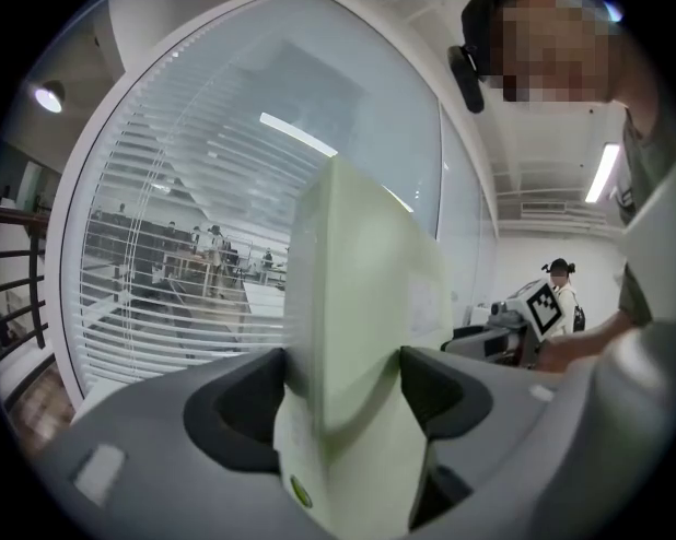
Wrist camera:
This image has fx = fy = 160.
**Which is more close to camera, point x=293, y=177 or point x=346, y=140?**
point x=293, y=177

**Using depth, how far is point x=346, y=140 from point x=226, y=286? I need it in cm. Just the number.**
45.4

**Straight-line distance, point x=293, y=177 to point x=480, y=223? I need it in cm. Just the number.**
181.7

